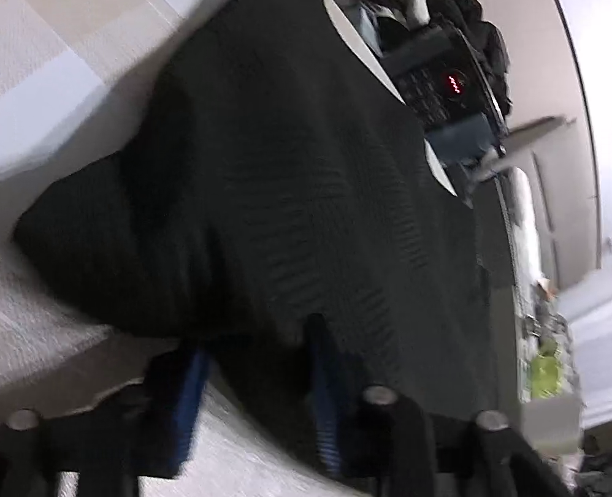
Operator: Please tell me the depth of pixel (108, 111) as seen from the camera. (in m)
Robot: 0.120 m
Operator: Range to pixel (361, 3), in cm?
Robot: 107.1 cm
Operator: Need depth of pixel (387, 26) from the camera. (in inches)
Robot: 41.8 in
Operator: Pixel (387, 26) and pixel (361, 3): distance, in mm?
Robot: 129 mm
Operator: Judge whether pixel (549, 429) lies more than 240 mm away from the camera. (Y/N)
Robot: Y
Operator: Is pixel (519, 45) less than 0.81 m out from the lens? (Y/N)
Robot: N
